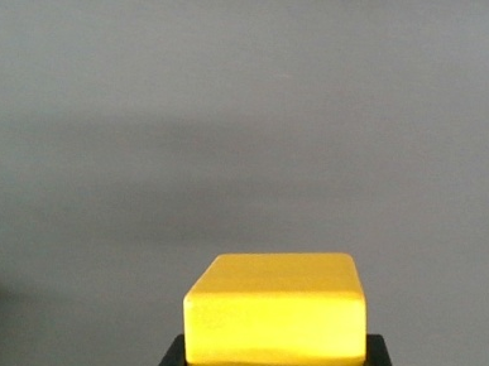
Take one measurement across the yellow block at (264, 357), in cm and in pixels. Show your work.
True size ≈ 4.8 cm
Edge pixels: (186, 357), (364, 357)
Size in pixels = 364 - 186 = 178 px
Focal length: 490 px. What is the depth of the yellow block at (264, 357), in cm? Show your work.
Distance from the camera = focal length * true size / size in pixels = 490 * 4.8 / 178 = 13.2 cm
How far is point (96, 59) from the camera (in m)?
0.428
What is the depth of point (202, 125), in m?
0.440
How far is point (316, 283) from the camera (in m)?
0.143
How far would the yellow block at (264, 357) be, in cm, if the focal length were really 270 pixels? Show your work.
Distance from the camera = focal length * true size / size in pixels = 270 * 4.8 / 178 = 7.3 cm
